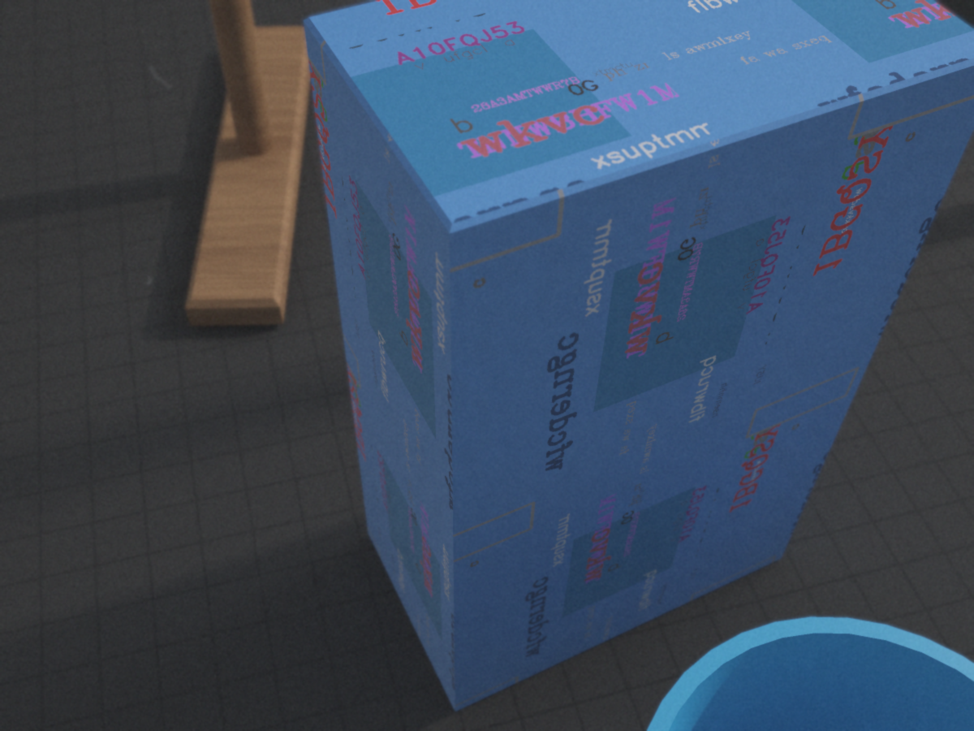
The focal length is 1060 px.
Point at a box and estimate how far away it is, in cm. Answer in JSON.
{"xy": [614, 287], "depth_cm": 16.8}
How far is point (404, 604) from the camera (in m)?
0.28
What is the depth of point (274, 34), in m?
0.44
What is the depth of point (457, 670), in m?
0.25
